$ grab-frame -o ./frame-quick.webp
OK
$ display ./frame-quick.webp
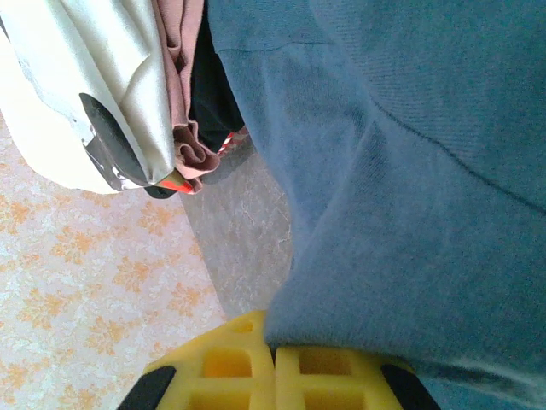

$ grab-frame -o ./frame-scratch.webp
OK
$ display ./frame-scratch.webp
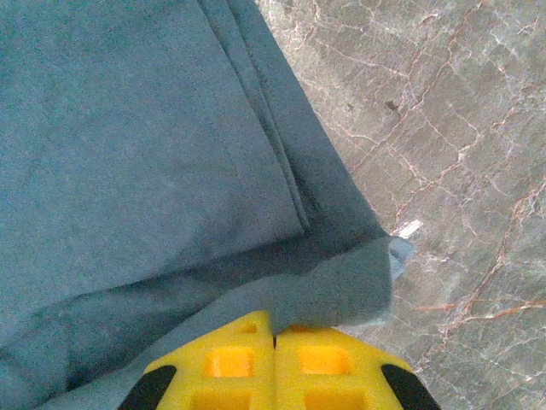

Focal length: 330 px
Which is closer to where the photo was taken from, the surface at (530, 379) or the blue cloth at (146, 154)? The blue cloth at (146, 154)
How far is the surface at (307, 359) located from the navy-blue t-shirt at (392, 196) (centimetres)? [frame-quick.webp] 5.0 cm
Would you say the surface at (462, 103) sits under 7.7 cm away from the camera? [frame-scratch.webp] Nope
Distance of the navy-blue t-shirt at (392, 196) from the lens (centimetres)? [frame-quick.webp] 9.4 cm
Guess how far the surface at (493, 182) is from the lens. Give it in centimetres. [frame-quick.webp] 8.5 cm
